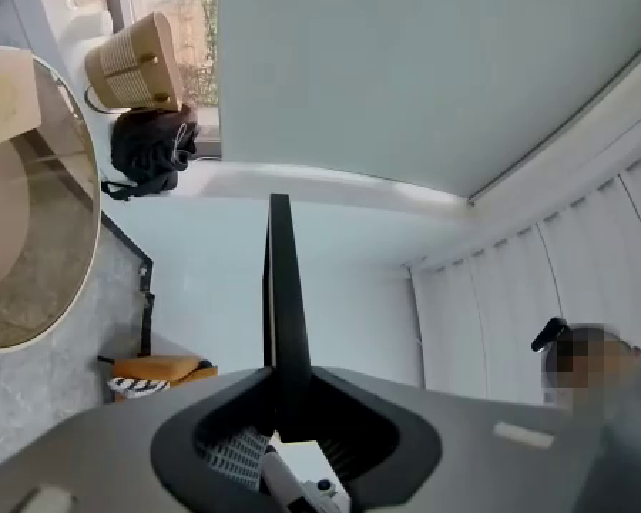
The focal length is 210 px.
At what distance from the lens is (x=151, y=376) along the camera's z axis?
0.859m

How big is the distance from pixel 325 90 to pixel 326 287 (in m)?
1.598

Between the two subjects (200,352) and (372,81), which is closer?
(372,81)

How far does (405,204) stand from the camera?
1298 mm

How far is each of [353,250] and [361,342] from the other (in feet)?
2.891

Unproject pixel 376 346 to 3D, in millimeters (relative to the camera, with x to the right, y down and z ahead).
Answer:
(556, 867, 1968)

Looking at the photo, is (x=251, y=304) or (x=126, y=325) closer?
(x=126, y=325)

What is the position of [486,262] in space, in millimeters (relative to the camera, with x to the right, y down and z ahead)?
(1509, 44, 1735)

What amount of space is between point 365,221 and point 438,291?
1486 millimetres

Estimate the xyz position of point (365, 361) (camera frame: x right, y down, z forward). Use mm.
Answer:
(436, 975, 1885)

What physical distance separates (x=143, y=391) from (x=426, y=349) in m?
2.413

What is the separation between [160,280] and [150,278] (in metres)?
0.088

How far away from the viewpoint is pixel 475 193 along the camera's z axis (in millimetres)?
1496

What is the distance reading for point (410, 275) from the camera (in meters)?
2.356

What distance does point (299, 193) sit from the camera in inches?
42.07

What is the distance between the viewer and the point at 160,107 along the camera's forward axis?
1.712 feet

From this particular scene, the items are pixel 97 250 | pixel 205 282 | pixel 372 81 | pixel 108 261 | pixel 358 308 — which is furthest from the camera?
pixel 358 308

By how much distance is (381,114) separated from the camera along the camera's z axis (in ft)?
2.769

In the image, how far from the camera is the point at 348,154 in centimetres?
106.2

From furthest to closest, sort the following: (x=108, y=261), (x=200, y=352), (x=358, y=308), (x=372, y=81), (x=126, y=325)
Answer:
(x=358, y=308) → (x=200, y=352) → (x=126, y=325) → (x=108, y=261) → (x=372, y=81)

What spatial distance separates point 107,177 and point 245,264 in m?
1.296

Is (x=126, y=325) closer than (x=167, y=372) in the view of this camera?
No

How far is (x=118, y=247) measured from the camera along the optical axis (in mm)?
1112
